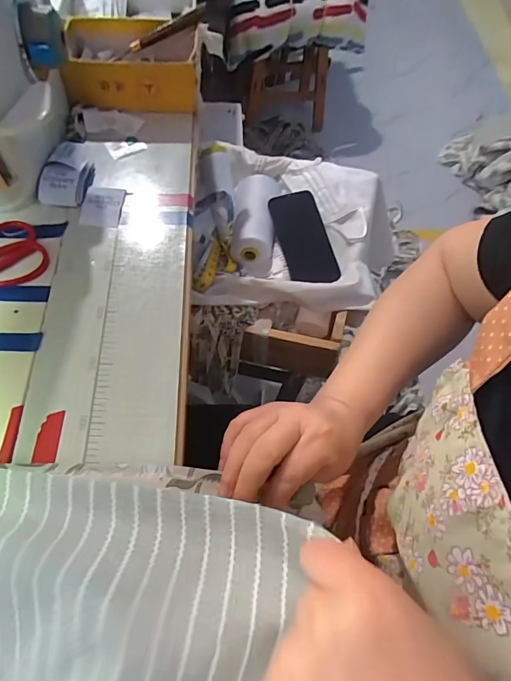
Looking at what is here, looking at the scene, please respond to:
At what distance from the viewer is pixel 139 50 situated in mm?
478

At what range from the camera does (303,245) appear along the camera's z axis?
759 mm

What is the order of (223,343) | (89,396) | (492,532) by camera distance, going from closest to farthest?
(492,532)
(89,396)
(223,343)

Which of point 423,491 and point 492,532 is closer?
point 492,532

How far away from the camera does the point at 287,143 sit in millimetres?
1699

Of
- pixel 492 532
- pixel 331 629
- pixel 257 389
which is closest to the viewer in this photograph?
pixel 331 629

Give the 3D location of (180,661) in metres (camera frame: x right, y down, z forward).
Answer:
(-0.037, 0.158, 0.184)

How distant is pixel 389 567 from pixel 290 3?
5.492 feet

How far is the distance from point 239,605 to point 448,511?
13.2 cm

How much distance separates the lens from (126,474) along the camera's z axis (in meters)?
0.270

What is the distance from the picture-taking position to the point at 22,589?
209 millimetres

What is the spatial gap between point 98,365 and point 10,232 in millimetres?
172

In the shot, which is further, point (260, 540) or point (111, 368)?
point (111, 368)

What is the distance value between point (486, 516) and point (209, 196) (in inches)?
26.04

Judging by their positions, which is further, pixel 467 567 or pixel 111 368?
pixel 111 368

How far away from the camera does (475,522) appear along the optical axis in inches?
8.83

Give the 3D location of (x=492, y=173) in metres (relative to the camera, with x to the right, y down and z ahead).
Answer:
(0.835, -0.586, 1.561)

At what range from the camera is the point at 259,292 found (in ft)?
1.982

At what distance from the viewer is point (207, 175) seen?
73.0 cm

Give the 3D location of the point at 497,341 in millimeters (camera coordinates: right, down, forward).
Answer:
(136, 2, 242)

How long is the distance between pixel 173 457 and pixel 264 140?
1714 millimetres

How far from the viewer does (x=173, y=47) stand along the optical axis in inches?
18.75

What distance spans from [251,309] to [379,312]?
247 millimetres
